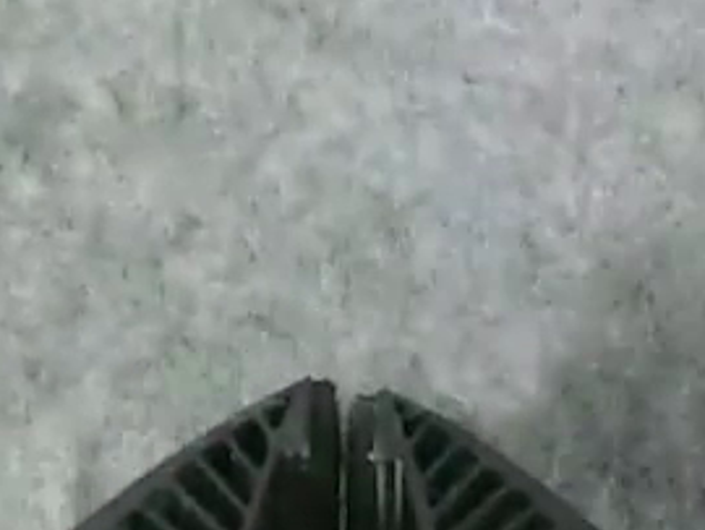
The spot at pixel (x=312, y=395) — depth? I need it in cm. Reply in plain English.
The spot at pixel (x=312, y=395) sits about 12.8 centimeters away.
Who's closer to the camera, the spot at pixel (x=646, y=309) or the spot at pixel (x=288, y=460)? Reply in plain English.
the spot at pixel (x=288, y=460)
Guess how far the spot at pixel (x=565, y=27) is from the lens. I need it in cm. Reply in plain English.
16.7 centimeters, roughly.
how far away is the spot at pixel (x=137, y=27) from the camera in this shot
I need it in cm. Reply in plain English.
About 17.0 centimeters from the camera.
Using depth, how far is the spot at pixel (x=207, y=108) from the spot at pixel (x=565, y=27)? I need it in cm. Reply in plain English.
The distance is about 5.2 centimeters.
